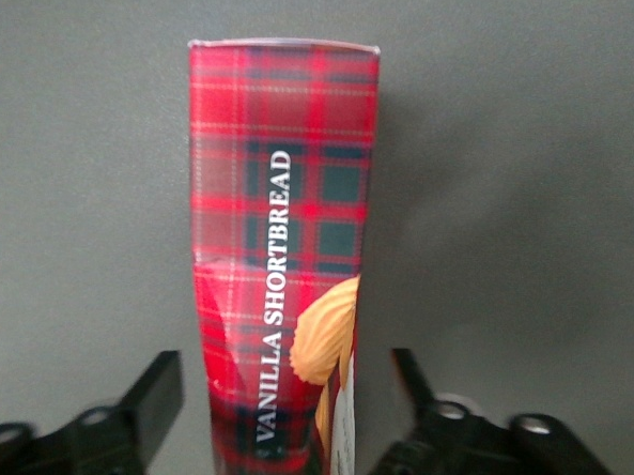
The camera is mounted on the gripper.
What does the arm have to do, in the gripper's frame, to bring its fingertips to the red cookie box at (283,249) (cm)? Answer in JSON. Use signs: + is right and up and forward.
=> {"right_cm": 0.5, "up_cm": 5.8, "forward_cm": -6.5}
